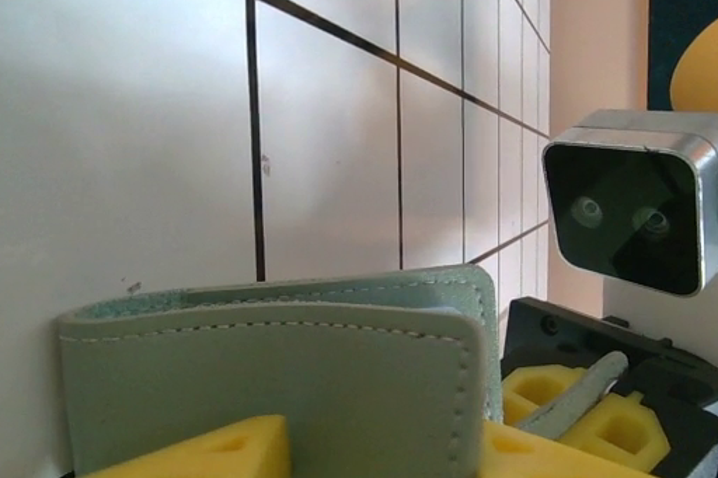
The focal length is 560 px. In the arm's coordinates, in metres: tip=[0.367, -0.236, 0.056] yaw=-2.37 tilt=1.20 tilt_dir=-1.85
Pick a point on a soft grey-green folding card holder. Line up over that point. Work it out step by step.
Soft grey-green folding card holder: at (377, 363)
Going straight down, the gripper lands at: (157, 408)
Offset right in the image ≈ -0.009 m, after correcting for the viewing angle (in raw pixels, the point is right of the landing spot)
Offset up in the image ≈ 0.015 m
Image right, in the arm's axes = (cos(yaw), sin(yaw)) = (cos(-2.37), sin(-2.37)) = (-0.717, -0.697)
Image up, in the arm's axes = (-sin(yaw), cos(yaw)) = (0.697, -0.717)
Move = offset right * image right + offset up * image up = -0.009 * (-0.717, -0.697) + 0.015 * (0.697, -0.717) = (0.017, -0.004) m
Target = tip + move = (0.367, -0.236) + (0.017, -0.004) = (0.384, -0.240) m
Length of the move = sqrt(0.017^2 + (-0.004)^2) = 0.017 m
Lined up before moving (within 0.02 m)? 0.017 < 0.02, so yes
